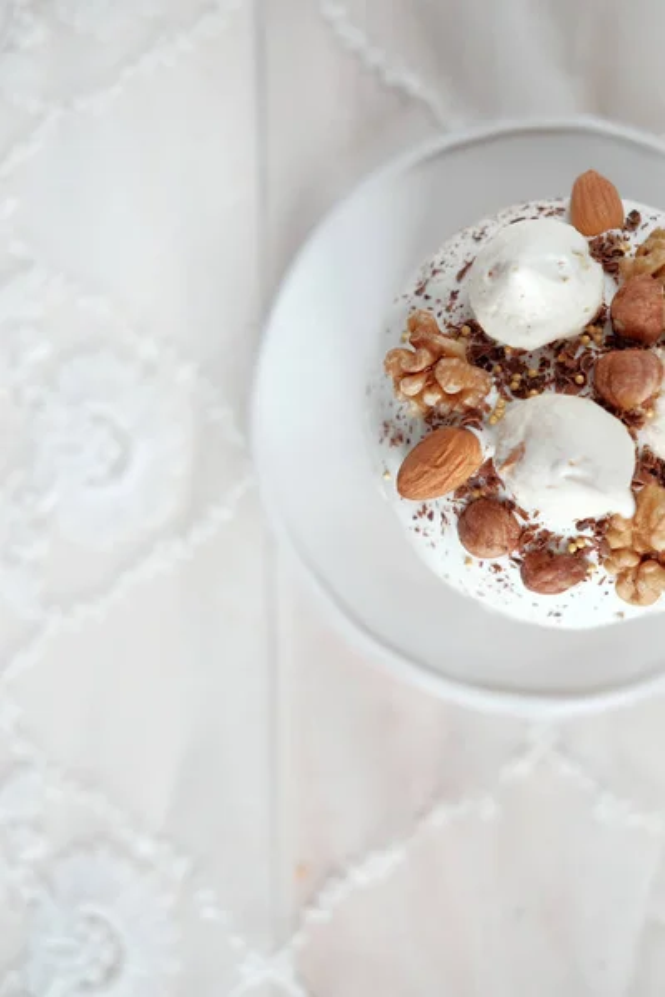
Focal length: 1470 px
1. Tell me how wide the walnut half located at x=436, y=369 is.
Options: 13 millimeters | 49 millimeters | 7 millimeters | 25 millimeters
25 millimeters
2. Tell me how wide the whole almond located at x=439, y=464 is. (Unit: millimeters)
14 millimeters
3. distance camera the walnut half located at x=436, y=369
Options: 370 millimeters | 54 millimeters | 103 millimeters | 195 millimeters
370 millimeters
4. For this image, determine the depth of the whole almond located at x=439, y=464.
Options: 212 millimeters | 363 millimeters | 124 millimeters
363 millimeters
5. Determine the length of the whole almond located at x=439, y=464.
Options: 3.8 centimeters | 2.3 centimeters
2.3 centimeters
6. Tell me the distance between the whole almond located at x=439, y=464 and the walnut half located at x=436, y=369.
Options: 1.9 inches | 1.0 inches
1.0 inches
